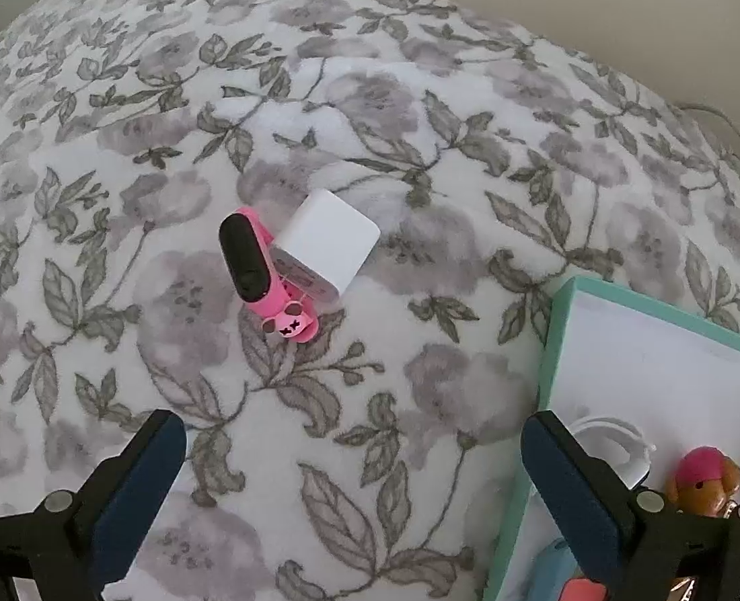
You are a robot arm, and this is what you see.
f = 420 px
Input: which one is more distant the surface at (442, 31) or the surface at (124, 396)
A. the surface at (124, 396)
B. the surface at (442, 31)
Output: B
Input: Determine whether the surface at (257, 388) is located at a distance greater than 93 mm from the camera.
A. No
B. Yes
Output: B
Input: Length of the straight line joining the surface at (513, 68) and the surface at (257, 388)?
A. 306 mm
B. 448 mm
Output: A
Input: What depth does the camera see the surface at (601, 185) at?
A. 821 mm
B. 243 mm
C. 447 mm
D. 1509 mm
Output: B
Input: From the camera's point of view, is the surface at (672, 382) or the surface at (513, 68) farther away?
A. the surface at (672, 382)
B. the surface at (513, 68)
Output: B
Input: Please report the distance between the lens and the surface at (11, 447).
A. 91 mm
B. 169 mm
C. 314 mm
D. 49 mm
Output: B
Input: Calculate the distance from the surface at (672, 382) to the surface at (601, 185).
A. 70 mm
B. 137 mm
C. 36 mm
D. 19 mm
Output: B
